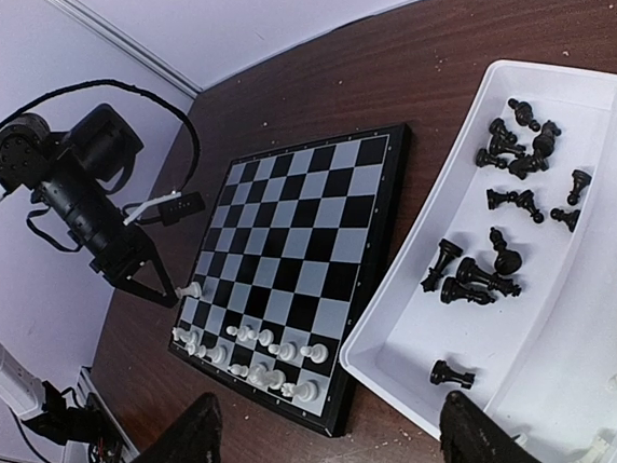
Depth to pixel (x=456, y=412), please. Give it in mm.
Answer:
81mm.
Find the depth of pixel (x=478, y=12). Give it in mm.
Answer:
337mm.
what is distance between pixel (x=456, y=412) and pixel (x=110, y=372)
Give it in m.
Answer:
0.682m.
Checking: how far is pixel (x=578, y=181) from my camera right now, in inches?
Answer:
7.9in.
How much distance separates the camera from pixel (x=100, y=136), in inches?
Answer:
12.9in.
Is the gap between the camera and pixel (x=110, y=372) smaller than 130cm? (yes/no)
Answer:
Yes.
